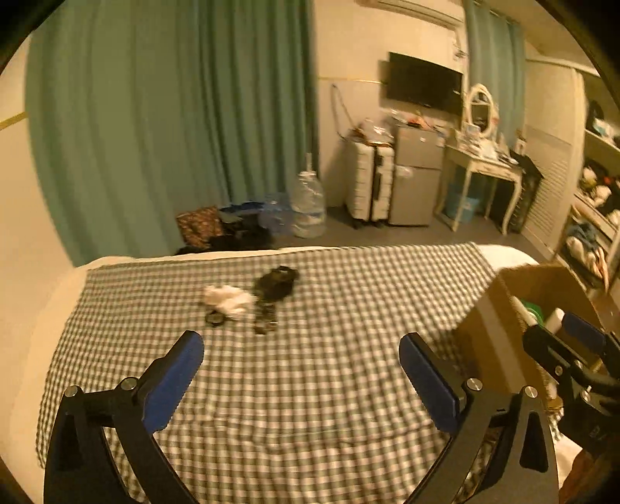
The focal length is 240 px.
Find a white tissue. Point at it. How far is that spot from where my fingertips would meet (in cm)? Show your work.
Where the fingertips would meet: at (302, 326), depth ≈ 13.1 cm
White tissue: at (229, 300), depth ≈ 41.8 cm
Forward = object depth - fingertip depth = 41.8 - 13.1 = 28.7 cm
Right of the fingertips ≈ -13.3 cm
Down from the fingertips ≈ 3.2 cm
Total distance = sqrt(forward^2 + right^2 + down^2) = sqrt(28.7^2 + (-13.3)^2 + 3.2^2) = 31.8 cm
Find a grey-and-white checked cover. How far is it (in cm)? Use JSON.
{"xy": [309, 412], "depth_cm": 29.1}
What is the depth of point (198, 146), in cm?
163.8
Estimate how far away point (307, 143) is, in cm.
187.1
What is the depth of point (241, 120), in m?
1.74
